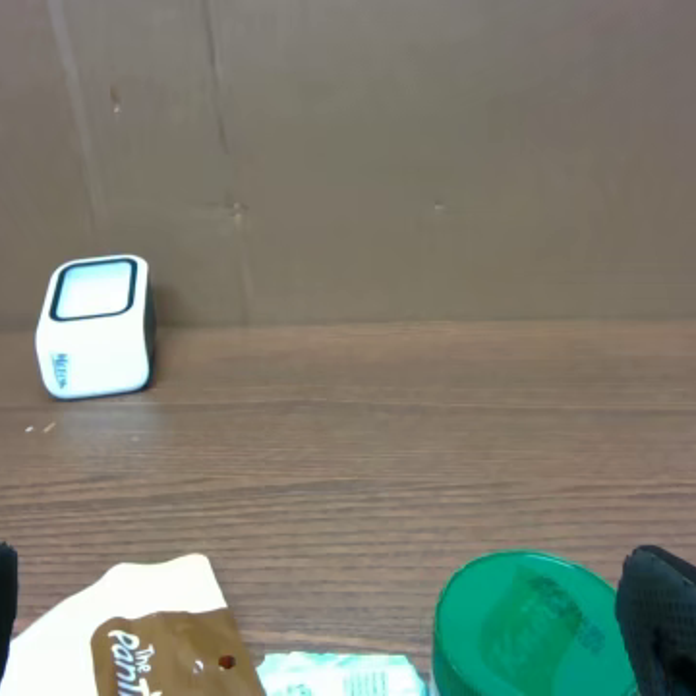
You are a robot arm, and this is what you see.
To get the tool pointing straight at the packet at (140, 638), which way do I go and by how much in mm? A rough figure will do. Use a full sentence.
Getting the TCP in line with the packet at (140, 638) takes 78 mm to the left and 155 mm down.
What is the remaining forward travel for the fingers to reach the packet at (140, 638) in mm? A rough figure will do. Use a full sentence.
The packet at (140, 638) lies ahead of the gripper tips, along the gripper axis, by 119 mm.
